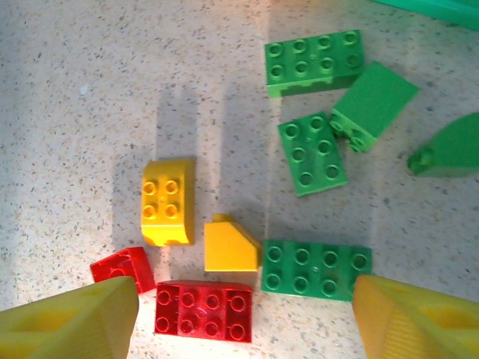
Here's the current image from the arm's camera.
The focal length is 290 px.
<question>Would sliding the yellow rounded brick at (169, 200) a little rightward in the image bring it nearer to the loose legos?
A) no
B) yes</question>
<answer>B) yes</answer>
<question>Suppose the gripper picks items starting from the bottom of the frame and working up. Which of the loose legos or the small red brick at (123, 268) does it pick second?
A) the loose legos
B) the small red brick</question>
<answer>A) the loose legos</answer>
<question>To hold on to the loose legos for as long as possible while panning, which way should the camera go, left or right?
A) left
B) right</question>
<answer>B) right</answer>
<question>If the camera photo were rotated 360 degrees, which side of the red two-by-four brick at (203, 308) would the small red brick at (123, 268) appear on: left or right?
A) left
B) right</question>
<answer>A) left</answer>
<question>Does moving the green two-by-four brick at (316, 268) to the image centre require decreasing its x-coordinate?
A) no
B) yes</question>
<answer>B) yes</answer>
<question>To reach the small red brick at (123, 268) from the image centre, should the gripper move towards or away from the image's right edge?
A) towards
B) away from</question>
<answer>B) away from</answer>
